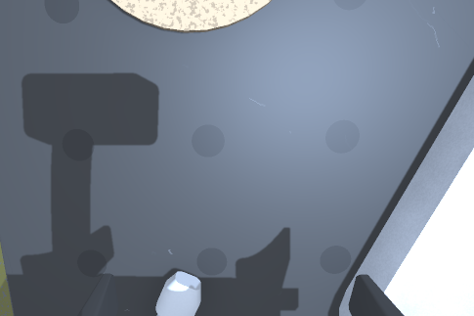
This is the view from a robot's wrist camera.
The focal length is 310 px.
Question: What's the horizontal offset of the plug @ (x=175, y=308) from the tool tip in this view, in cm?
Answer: 2.1 centimeters to the left

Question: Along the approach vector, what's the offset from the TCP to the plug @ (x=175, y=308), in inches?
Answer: approx. 0.8 inches

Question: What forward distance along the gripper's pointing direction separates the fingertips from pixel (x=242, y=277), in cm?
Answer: approx. 3.5 centimeters

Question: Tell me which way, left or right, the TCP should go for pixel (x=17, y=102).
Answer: left

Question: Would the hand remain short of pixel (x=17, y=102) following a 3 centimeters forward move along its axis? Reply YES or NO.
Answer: YES

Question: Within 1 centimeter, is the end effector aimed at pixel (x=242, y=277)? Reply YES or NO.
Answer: NO

